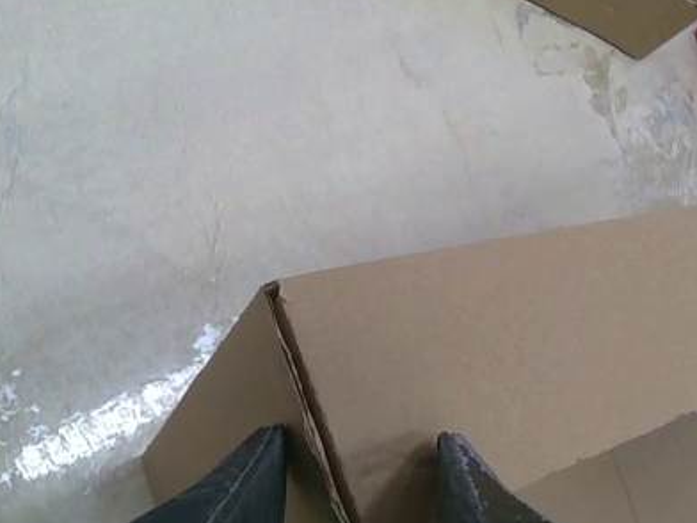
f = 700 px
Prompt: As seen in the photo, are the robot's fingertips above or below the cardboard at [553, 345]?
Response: below

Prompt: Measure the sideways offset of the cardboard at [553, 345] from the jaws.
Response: right: 46 mm

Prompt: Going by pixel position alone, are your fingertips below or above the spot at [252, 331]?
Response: below

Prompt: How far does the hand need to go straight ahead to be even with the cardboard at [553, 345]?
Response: ~28 mm

